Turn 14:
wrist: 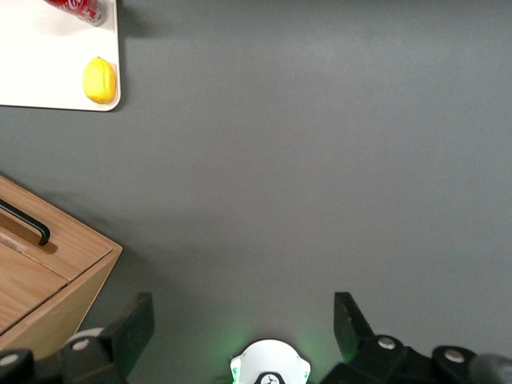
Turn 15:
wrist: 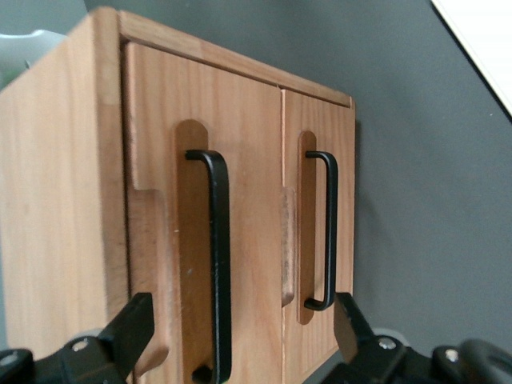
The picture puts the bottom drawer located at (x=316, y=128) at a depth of 34 centimetres.
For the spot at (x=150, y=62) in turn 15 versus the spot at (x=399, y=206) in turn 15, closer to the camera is the spot at (x=150, y=62) in turn 15.
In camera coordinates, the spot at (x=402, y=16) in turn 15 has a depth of 37 centimetres.
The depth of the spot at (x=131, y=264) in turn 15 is 19 centimetres.
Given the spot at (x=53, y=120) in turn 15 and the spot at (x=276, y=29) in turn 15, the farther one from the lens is the spot at (x=276, y=29) in turn 15.
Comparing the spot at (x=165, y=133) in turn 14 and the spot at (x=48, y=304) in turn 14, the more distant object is the spot at (x=165, y=133) in turn 14.
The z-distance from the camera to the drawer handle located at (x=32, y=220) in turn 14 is 56 centimetres.
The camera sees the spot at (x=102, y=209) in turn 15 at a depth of 18 centimetres.
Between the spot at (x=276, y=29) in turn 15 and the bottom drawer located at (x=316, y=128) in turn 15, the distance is 25 centimetres.
